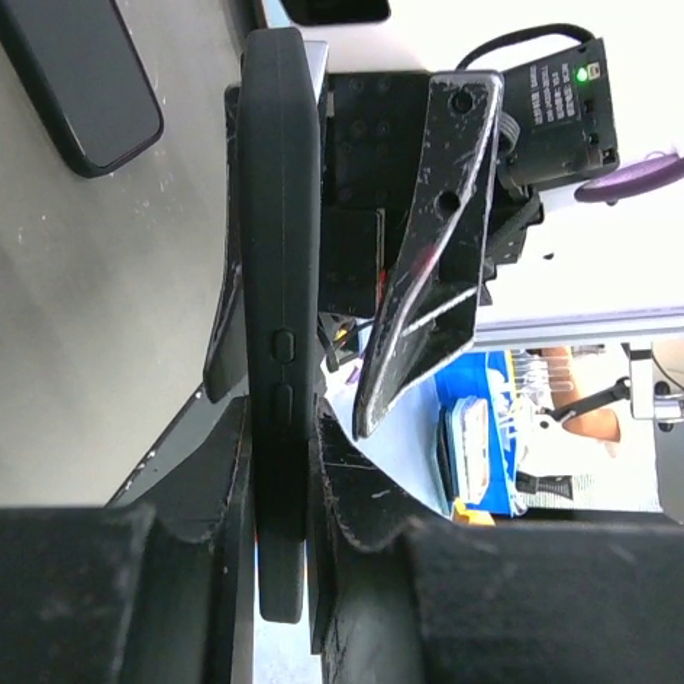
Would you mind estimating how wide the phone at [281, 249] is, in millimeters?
12mm
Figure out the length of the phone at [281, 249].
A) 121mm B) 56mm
A)
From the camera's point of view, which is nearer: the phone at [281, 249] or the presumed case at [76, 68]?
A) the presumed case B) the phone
B)
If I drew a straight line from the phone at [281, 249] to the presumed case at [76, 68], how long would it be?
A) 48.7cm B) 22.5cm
B)
